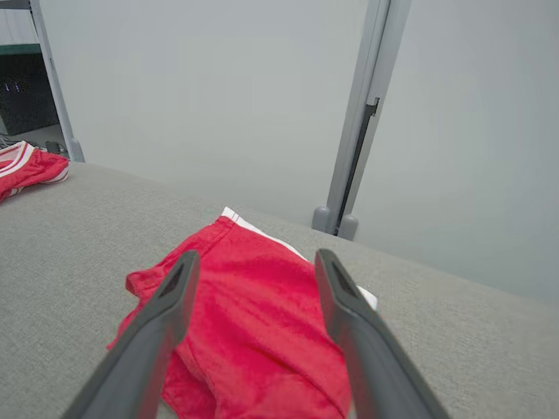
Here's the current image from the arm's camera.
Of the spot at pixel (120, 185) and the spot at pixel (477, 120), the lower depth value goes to the spot at pixel (120, 185).
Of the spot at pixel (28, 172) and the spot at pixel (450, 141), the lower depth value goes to the spot at pixel (28, 172).
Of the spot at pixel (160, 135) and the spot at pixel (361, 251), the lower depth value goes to the spot at pixel (361, 251).
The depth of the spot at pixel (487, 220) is 61 centimeters.
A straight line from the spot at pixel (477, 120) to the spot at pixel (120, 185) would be 64 centimeters long.
